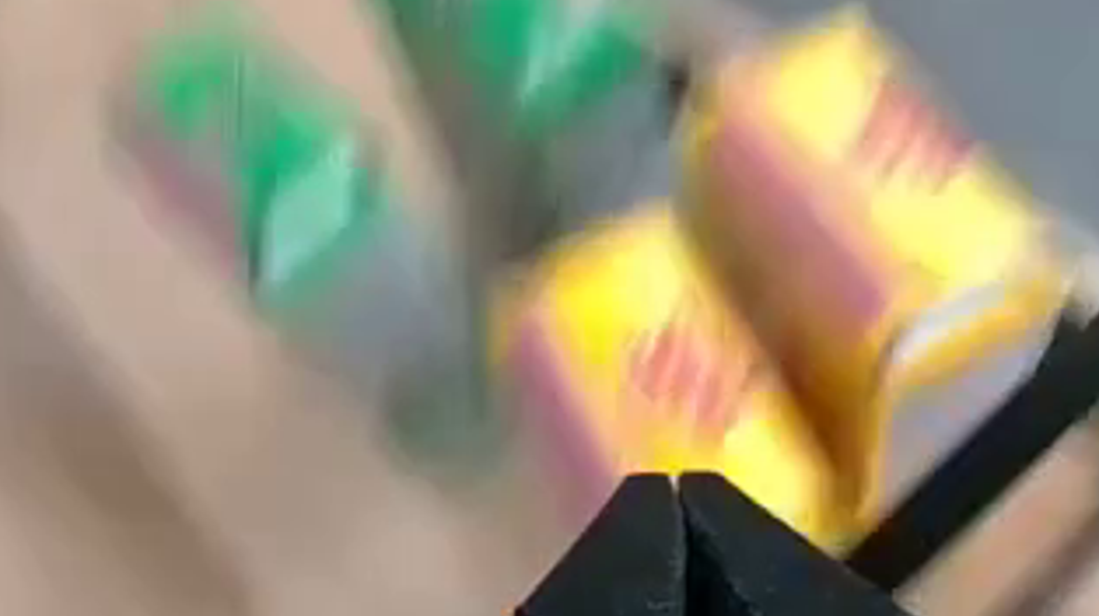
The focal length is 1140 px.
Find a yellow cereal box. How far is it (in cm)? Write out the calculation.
Location: (631, 355)
Opposite edges: (556, 473), (767, 363)
Span in pixels = √((767 - 556)² + (473 - 363)²) = 238 px
Physical span ≈ 4.2 cm
Distance from the camera = focal length × physical span / span in pixels = 1140 × 4.2 / 238 = 20.1 cm
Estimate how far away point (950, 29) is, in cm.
131.4
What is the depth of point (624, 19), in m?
0.250
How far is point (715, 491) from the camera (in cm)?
10.0
